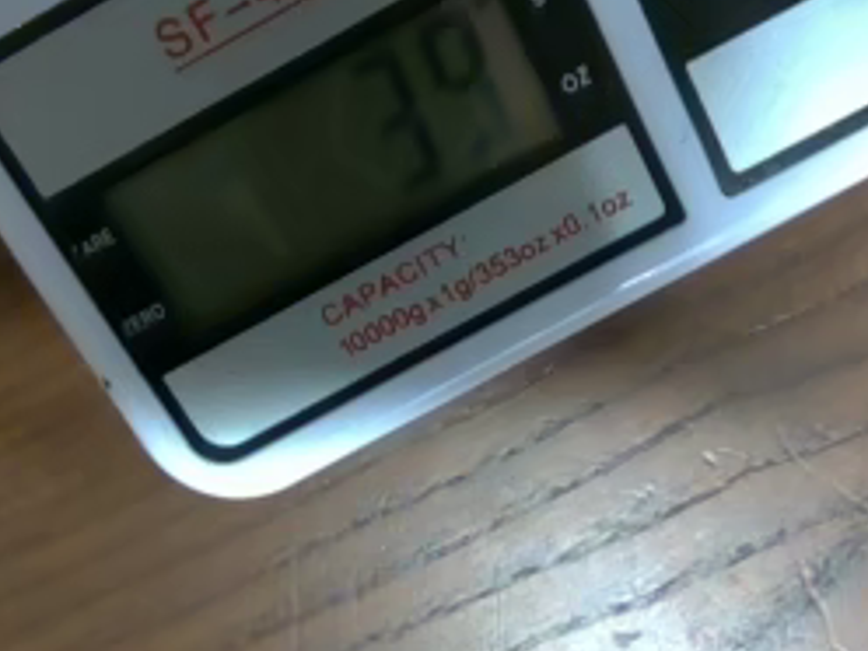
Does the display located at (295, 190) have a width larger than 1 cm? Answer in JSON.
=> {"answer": true}
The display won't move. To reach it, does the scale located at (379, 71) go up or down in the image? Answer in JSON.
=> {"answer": "down"}
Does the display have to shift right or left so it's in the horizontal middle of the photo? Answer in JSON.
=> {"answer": "right"}
